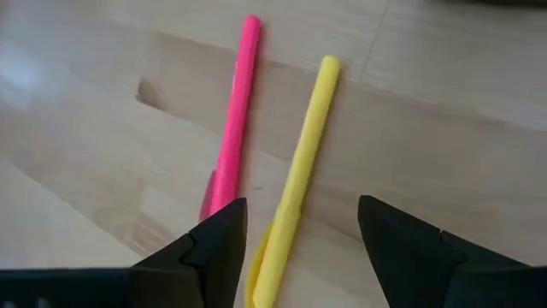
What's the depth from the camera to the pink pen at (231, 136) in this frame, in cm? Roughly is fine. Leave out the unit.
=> 15
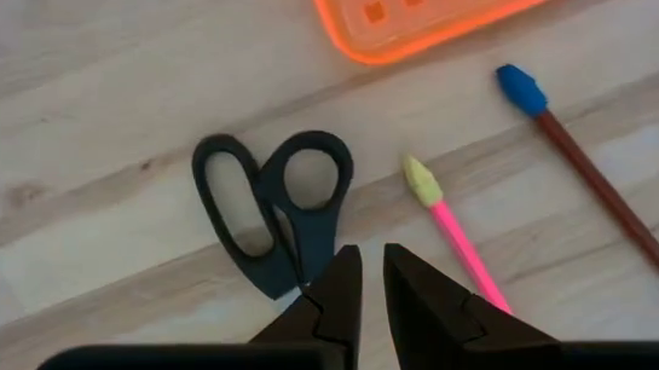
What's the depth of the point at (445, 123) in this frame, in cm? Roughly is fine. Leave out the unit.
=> 18
